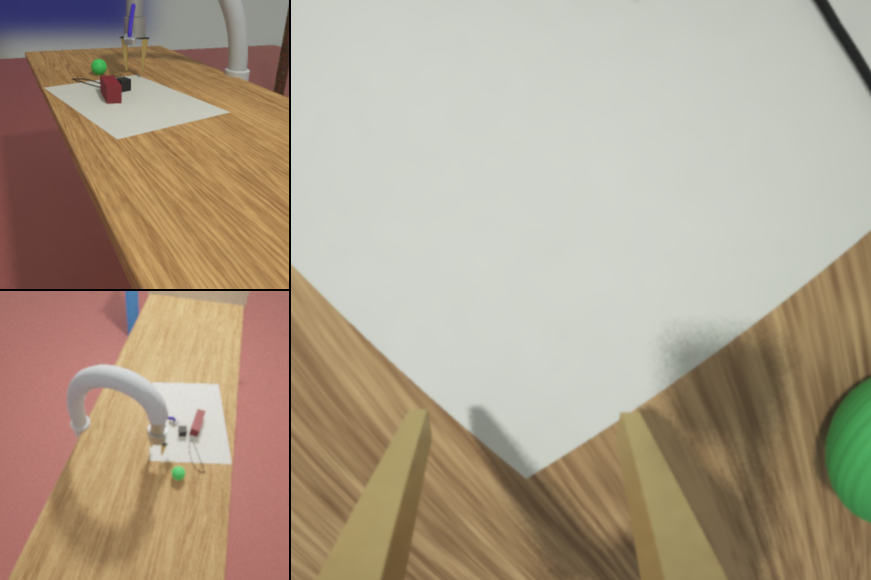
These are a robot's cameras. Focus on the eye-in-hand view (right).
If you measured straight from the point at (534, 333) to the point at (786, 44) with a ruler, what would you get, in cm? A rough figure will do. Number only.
11
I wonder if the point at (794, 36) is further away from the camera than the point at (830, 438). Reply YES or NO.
NO
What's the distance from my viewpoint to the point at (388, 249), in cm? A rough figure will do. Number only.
13
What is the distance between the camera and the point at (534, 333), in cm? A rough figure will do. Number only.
15
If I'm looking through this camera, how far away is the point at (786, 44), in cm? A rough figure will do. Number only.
12
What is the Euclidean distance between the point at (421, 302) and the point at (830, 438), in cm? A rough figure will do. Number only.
15
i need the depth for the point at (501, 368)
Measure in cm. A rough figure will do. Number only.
15
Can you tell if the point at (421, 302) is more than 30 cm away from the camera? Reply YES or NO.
NO
